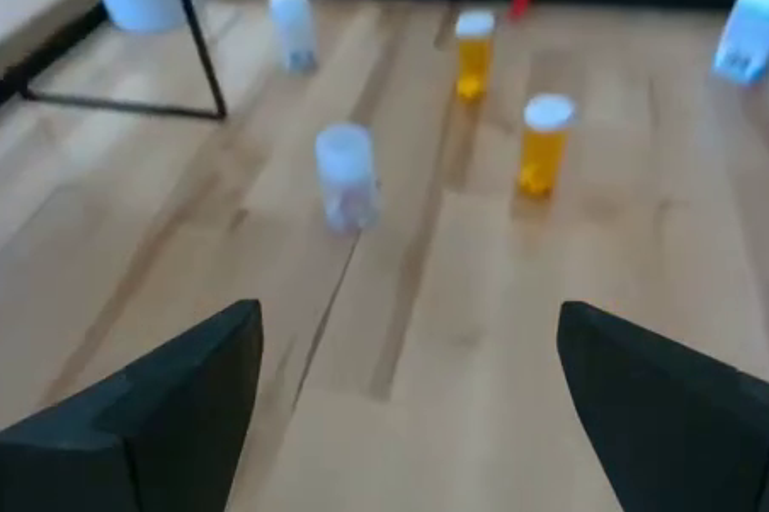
Relative to the hand, does the orange medicine bottle at x=552, y=109 fall on the left or right?
Easy: right.

Determine how far the end effector tips are from the small white-capped bottle at x=347, y=187. (in m)
I estimate 0.217 meters.

wrist cam: the orange medicine bottle at x=552, y=109 above or below the jaws' center line, how far
(in m)
Approximately 0.011 meters up.

What distance separates the orange medicine bottle at x=552, y=109 from the camera? (in m)
About 0.317 meters from the camera.

